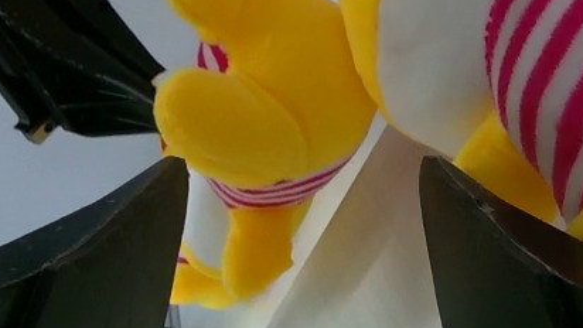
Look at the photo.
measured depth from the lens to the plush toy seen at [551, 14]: 4.5 inches
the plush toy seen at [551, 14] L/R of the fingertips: Right
